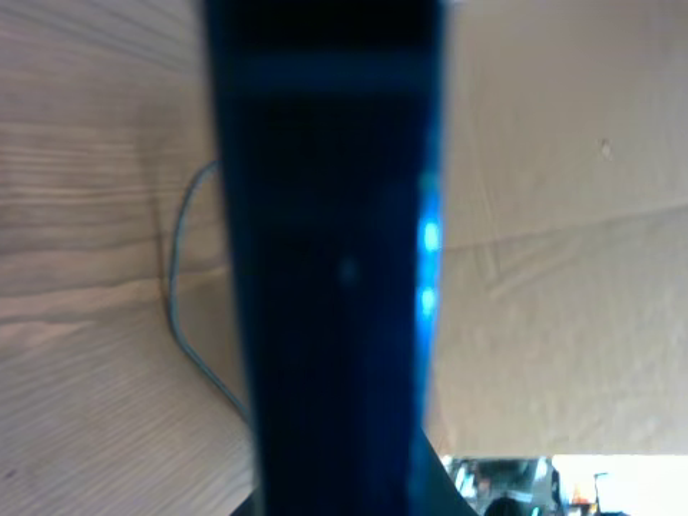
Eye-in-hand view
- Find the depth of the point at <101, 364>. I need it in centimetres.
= 30.4
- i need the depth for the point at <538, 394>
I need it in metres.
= 0.826
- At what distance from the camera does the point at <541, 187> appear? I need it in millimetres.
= 772
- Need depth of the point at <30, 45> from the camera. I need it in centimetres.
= 30.0
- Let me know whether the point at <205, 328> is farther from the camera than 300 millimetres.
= Yep
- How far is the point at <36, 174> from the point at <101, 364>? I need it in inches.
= 4.9
